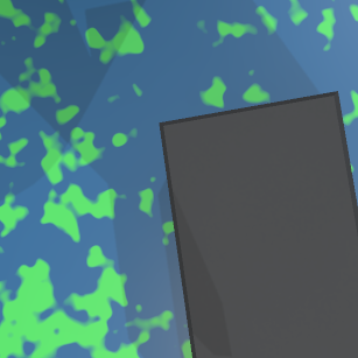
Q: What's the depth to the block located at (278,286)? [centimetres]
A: 12.9 centimetres
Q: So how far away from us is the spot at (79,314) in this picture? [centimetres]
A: 16.3 centimetres
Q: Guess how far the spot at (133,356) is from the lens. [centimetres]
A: 15.9 centimetres
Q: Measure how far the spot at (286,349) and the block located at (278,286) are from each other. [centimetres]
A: 1.2 centimetres
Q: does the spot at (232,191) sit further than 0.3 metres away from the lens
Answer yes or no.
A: no
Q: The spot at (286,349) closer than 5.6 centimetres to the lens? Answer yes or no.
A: no
